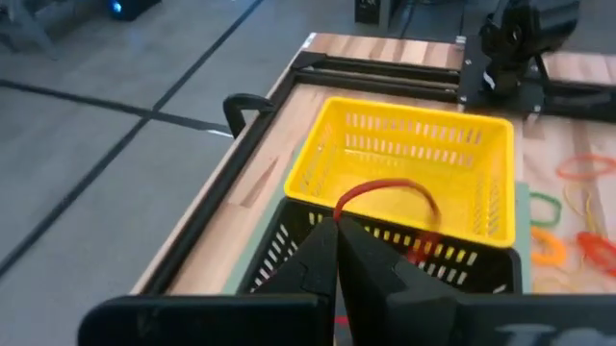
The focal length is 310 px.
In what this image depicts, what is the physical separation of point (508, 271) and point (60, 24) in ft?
13.454

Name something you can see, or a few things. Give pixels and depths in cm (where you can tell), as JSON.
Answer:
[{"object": "red rubber band", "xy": [386, 183]}, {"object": "black basket", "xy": [279, 244], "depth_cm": 22.5}]

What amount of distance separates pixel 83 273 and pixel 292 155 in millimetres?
1394

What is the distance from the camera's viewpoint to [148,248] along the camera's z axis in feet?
4.616

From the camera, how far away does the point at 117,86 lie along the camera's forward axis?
2272mm

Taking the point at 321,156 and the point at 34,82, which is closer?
the point at 321,156

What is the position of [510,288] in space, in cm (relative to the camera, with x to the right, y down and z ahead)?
(11.4, 6.4, 17.5)

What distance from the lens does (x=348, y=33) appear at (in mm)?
2293

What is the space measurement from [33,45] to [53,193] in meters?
2.081

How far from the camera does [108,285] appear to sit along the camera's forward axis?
132.7cm

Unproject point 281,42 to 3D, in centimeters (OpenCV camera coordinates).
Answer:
(-21.4, -101.0, 235.5)

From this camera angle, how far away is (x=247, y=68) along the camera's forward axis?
2.200m

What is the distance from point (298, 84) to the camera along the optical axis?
0.627 meters

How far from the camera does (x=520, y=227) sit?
24.8cm

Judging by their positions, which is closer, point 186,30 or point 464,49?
point 464,49

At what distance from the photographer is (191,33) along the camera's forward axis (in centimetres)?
264.7

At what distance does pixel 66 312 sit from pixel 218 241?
4.326 feet

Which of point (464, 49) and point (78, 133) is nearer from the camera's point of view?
point (464, 49)
